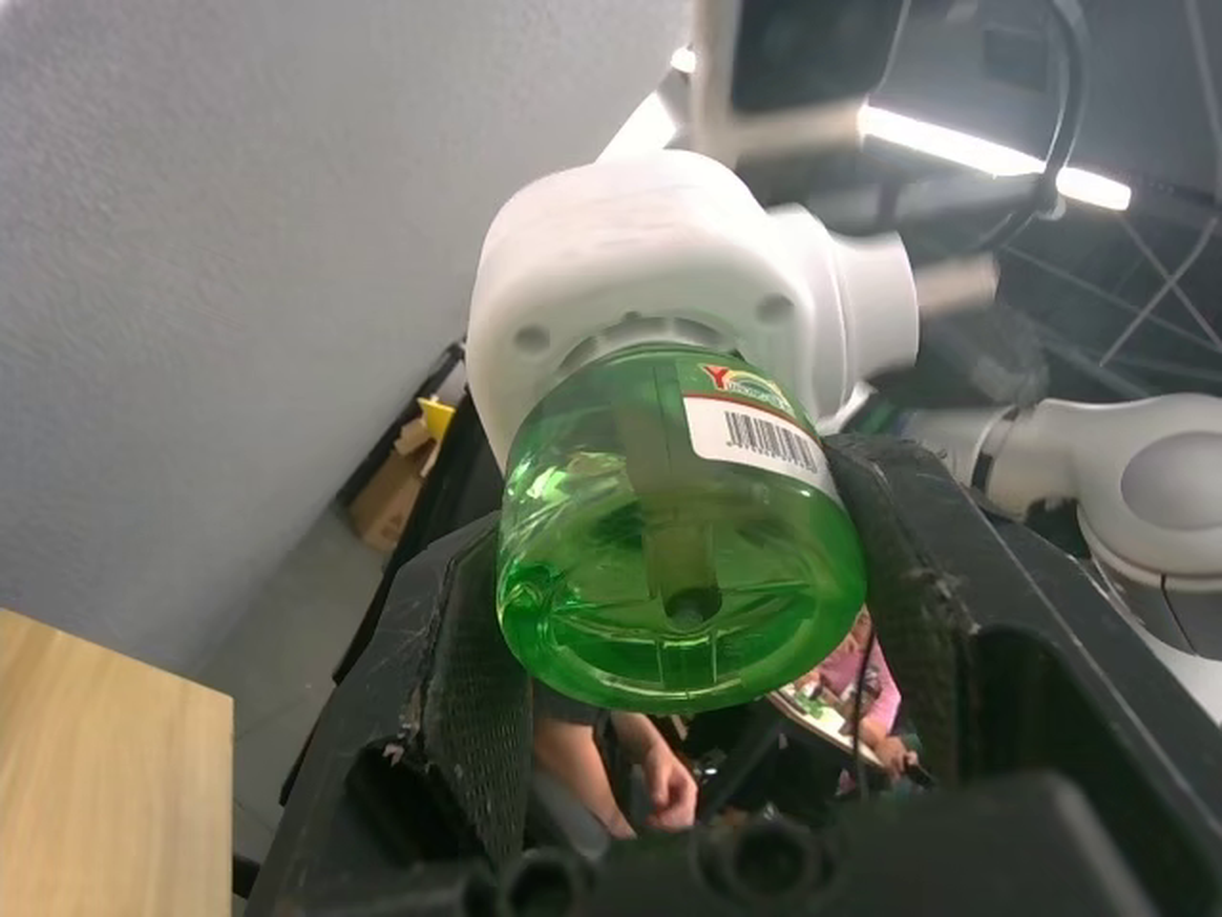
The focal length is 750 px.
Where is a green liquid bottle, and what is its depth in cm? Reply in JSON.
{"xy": [684, 568], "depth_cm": 8.2}
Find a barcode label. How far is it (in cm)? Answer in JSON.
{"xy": [732, 430], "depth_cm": 8.0}
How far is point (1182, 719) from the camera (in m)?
0.060
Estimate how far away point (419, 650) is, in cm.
7.2
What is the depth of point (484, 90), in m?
0.655
